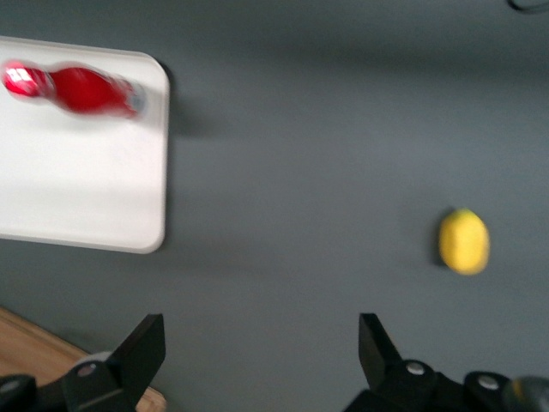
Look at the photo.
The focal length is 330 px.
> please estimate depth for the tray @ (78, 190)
Roughly 18.0 inches from the viewpoint.
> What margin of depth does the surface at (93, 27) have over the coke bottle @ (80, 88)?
Close to 4.2 inches.
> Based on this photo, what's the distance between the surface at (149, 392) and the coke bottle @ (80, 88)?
About 17.8 inches.
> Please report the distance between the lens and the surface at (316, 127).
Close to 17.4 inches.
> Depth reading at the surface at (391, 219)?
18.5 inches.
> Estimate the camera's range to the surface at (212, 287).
I'd estimate 19.3 inches.
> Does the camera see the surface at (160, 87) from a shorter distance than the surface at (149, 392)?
yes
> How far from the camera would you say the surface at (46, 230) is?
Roughly 18.5 inches.
